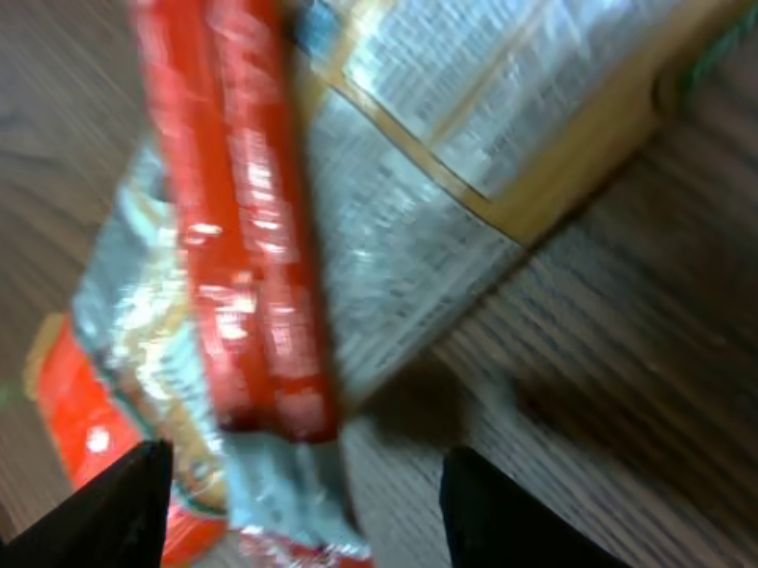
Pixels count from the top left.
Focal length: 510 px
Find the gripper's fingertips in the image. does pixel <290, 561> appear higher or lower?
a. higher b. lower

b.

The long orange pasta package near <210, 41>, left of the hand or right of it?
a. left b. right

a.

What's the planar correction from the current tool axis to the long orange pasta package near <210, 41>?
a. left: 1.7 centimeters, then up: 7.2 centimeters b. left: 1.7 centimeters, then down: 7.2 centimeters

a.

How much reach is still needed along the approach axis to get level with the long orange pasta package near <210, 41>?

2.3 centimeters

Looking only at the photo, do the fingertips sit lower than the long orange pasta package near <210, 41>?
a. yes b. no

a.

